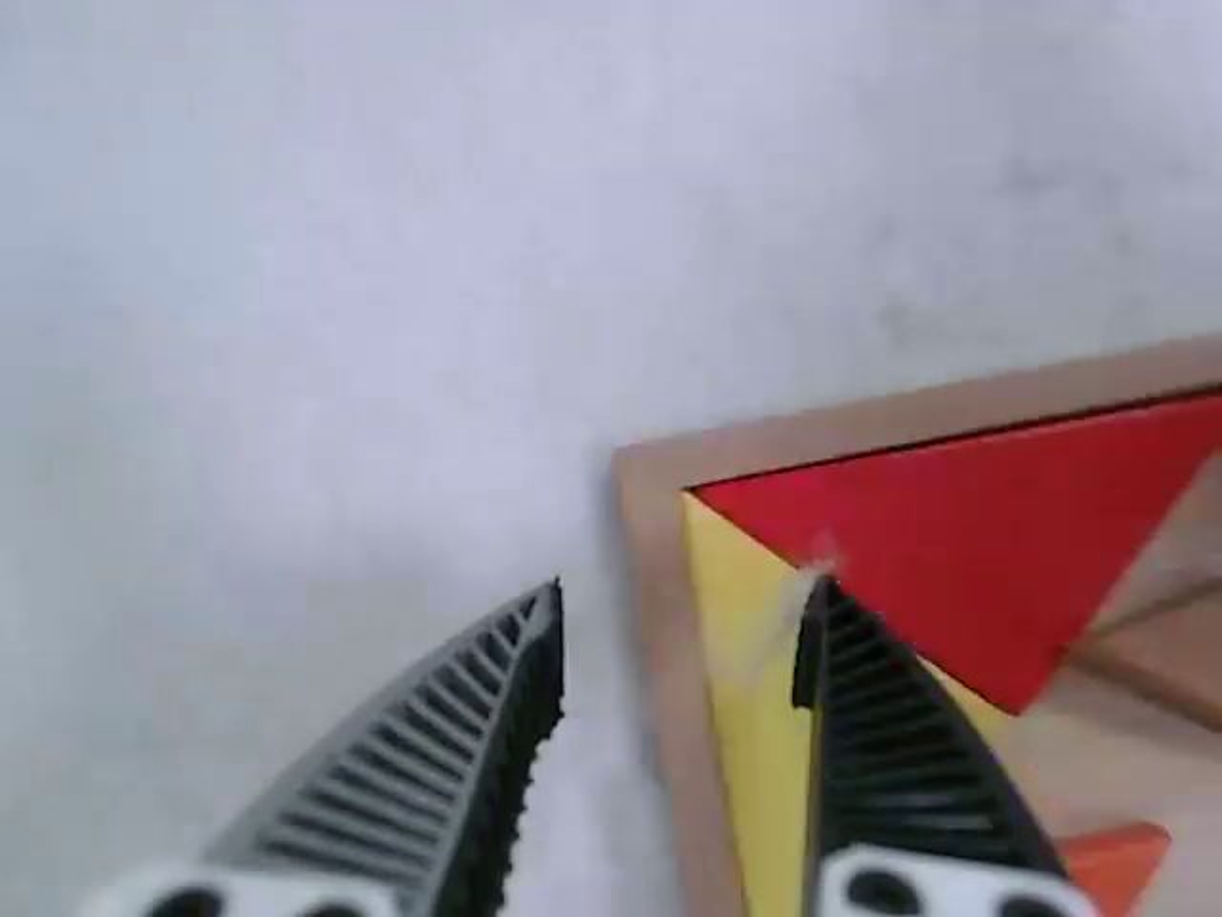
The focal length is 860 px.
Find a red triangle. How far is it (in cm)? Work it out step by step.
Location: (986, 543)
Endpoints: (958, 441), (1007, 708)
Size in the image = √((1007 − 958)² + (708 − 441)²) = 271 px
Physical size ≈ 4.5 cm
Distance = focal length × physical size / size in the image = 860 × 4.5 / 271 = 14.3 cm
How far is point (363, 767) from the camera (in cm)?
9.0
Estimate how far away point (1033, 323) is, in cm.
15.6
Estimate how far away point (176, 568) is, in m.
0.17
